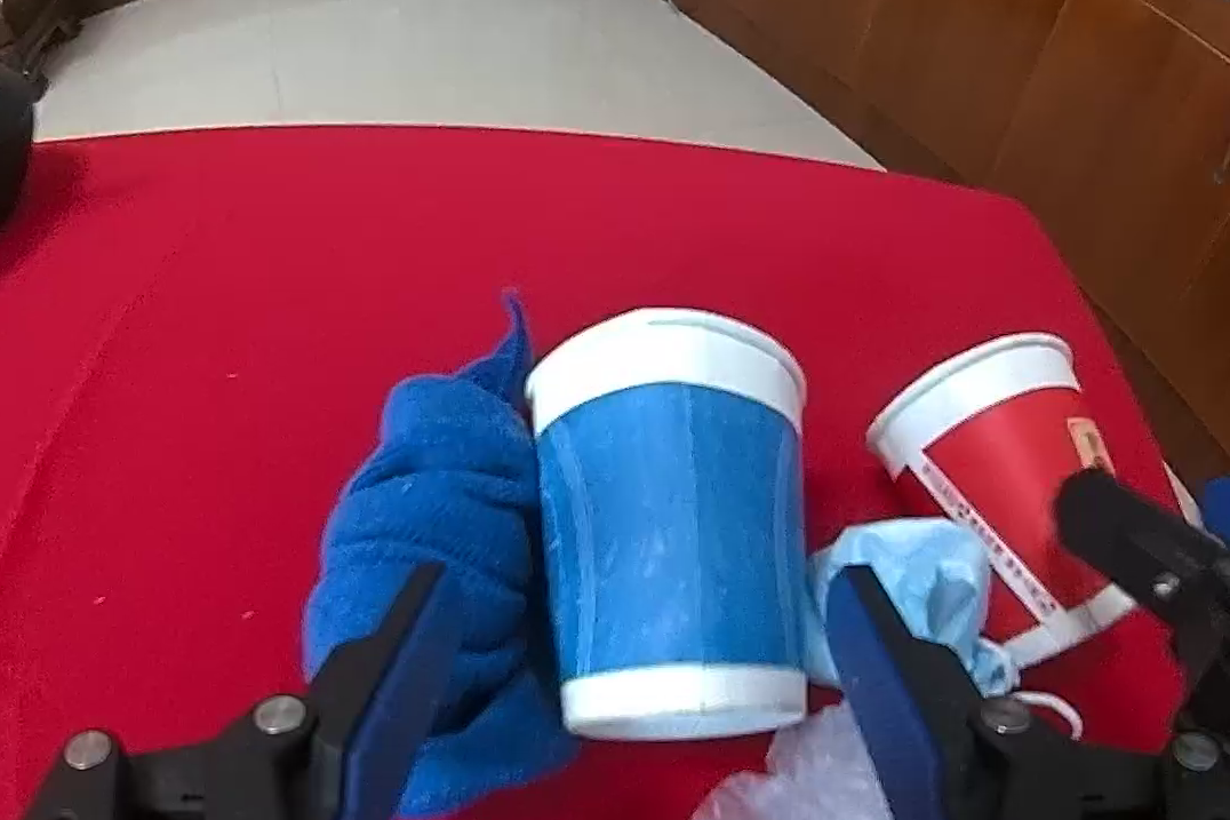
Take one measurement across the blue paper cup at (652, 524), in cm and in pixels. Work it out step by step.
True span ≈ 5.7 cm
Opposite edges: (543, 525), (802, 524)
Apparent span = √((802 - 543)² + (525 - 524)²) = 259 px
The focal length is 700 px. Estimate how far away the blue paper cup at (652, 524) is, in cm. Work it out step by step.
Depth = focal length · true span / apparent span = 700 · 5.7 / 259 = 15.4 cm
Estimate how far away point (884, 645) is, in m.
0.088
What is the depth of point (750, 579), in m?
0.135
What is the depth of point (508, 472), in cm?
15.7
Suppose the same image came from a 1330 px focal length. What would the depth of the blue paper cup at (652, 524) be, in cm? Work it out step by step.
Depth = focal length · true span / apparent span = 1330 · 5.7 / 259 = 29.3 cm
